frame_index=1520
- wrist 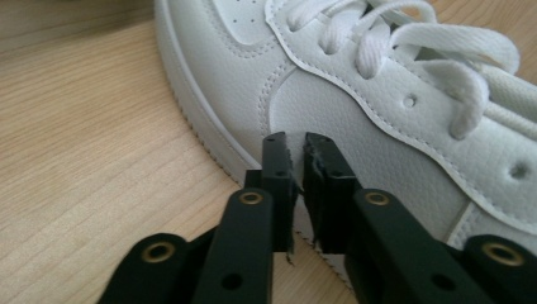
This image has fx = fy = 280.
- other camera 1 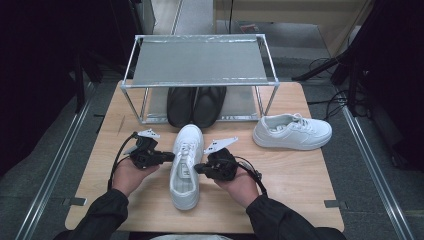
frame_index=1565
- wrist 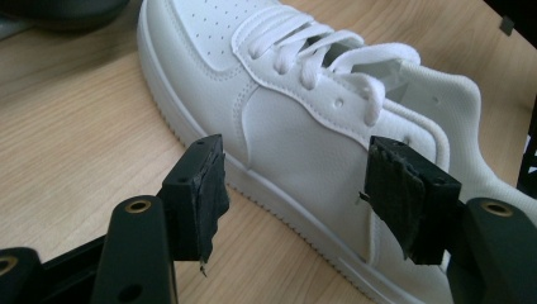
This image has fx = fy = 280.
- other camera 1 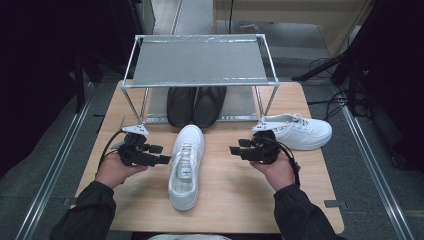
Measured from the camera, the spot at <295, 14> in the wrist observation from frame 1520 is 10.1 centimetres away.
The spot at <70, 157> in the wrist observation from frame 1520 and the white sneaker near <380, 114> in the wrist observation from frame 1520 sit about 13.3 centimetres from each other.
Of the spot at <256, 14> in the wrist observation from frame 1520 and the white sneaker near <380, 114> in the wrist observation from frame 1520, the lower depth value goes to the white sneaker near <380, 114> in the wrist observation from frame 1520.
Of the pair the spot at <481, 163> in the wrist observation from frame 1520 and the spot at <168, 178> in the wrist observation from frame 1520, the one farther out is the spot at <168, 178> in the wrist observation from frame 1520.
